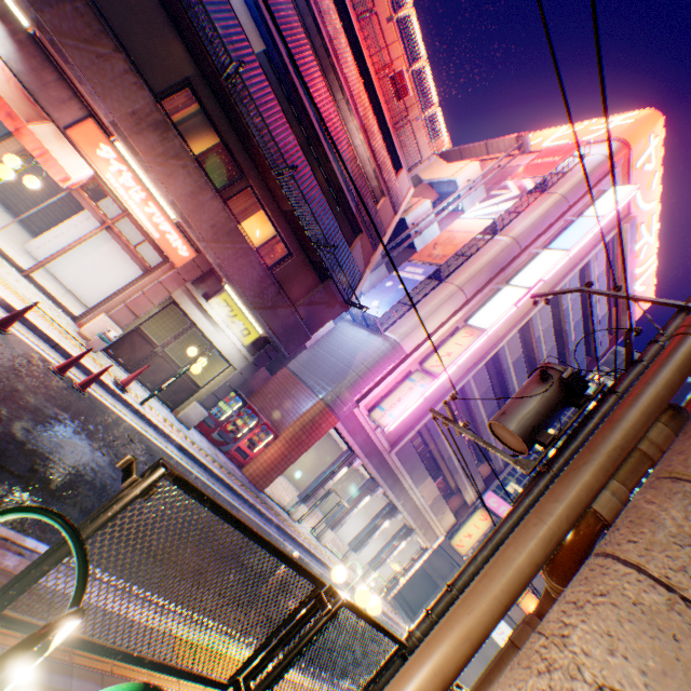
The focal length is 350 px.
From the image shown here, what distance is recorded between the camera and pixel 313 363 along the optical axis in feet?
59.8

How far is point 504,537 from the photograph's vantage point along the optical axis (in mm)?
4992

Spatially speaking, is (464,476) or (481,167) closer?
(464,476)

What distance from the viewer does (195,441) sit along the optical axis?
39.6 ft

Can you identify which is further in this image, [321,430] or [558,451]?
[321,430]

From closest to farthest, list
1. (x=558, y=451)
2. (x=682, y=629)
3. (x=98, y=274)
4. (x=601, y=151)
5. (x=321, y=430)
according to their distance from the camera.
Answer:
(x=682, y=629), (x=558, y=451), (x=98, y=274), (x=321, y=430), (x=601, y=151)

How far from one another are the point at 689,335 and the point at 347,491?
95.6 ft

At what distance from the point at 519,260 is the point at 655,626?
20.3 meters

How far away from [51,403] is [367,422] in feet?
40.7

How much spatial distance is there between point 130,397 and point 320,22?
15.6 meters

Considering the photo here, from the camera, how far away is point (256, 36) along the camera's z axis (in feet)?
38.6

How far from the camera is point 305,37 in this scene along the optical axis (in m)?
12.5

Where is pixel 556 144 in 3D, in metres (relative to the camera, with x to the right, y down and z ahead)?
(15.17, -14.47, 24.83)

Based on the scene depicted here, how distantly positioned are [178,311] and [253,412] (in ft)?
16.7

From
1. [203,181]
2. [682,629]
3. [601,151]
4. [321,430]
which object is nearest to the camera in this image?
[682,629]

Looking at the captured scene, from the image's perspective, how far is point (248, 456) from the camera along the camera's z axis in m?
14.7

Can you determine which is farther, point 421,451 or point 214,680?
point 421,451

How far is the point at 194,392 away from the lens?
1227cm

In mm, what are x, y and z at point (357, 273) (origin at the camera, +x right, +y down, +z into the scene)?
(505, -2922, 14062)

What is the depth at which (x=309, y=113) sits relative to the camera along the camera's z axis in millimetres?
12359

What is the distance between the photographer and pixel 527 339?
2358 centimetres

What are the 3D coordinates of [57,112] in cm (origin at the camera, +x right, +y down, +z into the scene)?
(-705, -570, 847)

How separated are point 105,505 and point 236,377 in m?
11.0
